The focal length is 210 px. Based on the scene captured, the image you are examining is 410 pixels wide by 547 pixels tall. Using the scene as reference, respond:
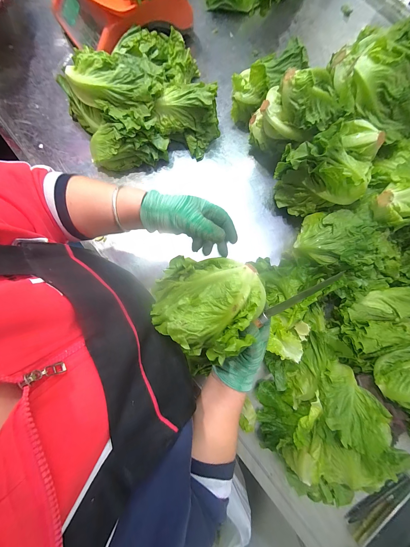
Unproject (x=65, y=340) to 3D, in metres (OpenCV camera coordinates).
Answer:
(-0.128, 0.061, 0.195)

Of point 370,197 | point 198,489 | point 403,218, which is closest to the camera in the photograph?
point 198,489

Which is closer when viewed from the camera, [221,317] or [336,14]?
[221,317]

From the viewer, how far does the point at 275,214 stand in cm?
51.0

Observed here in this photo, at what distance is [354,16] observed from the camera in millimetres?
624

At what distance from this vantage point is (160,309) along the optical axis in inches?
11.09

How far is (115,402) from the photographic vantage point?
193 mm

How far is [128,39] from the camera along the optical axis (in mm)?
471

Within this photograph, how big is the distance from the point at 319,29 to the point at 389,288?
0.763 metres

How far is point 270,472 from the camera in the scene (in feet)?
1.340

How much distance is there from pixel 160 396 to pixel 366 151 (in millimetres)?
508

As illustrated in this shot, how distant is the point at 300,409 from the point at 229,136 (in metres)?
0.645

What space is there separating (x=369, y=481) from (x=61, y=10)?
1.254m

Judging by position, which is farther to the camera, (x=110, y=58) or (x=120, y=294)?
(x=110, y=58)

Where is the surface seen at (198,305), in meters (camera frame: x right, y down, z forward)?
(-0.008, 0.041, 0.269)

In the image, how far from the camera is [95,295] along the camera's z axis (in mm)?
221

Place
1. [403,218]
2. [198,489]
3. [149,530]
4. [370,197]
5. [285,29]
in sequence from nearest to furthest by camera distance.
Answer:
[149,530], [198,489], [403,218], [370,197], [285,29]

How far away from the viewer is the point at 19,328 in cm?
16.2

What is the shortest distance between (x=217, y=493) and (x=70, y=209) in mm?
401

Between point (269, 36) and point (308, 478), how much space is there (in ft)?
3.452

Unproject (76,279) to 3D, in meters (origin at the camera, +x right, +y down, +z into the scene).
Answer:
(-0.132, 0.007, 0.218)

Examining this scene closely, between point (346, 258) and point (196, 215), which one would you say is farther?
point (346, 258)

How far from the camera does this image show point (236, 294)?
0.255m
